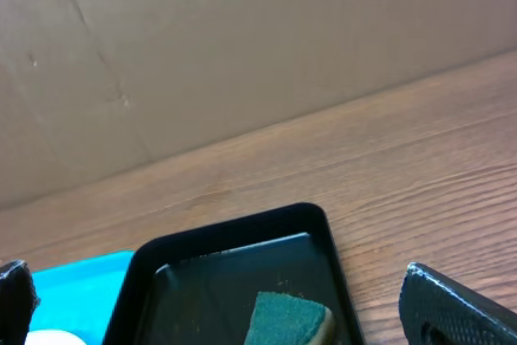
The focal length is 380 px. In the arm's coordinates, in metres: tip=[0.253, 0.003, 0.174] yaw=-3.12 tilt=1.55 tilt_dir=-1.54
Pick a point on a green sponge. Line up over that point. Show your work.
Green sponge: at (287, 321)
Where the gripper would land: below the image
Offset right in the image ≈ -0.005 m
Offset up in the image ≈ 0.114 m
Image right, in the arm's axes = (cos(yaw), sin(yaw)) = (cos(-3.12), sin(-3.12)) = (-1.000, -0.022)
Image up, in the arm's axes = (-sin(yaw), cos(yaw)) = (0.022, -1.000)
Move = offset right × image right + offset up × image up = -0.005 × (-1.000, -0.022) + 0.114 × (0.022, -1.000) = (0.008, -0.114) m
New position = tip + move = (0.253, 0.003) + (0.008, -0.114) = (0.261, -0.111) m
Length of the move = √(0.008² + (-0.114)²) = 0.114 m
Already lined up (within 0.02 m)? 0.114 ≥ 0.02, so no
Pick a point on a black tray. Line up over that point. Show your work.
Black tray: at (230, 245)
Where the gripper would land: below the image
Offset right in the image ≈ -0.047 m
Offset up in the image ≈ 0.225 m
Image right, in the arm's axes = (cos(yaw), sin(yaw)) = (cos(-3.12), sin(-3.12)) = (-1.000, -0.022)
Image up, in the arm's axes = (-sin(yaw), cos(yaw)) = (0.022, -1.000)
Move = offset right × image right + offset up × image up = -0.047 × (-1.000, -0.022) + 0.225 × (0.022, -1.000) = (0.052, -0.224) m
New position = tip + move = (0.253, 0.003) + (0.052, -0.224) = (0.305, -0.221) m
Length of the move = √(0.052² + (-0.224)²) = 0.230 m
Already lined up (within 0.02 m)? 0.230 ≥ 0.02, so no
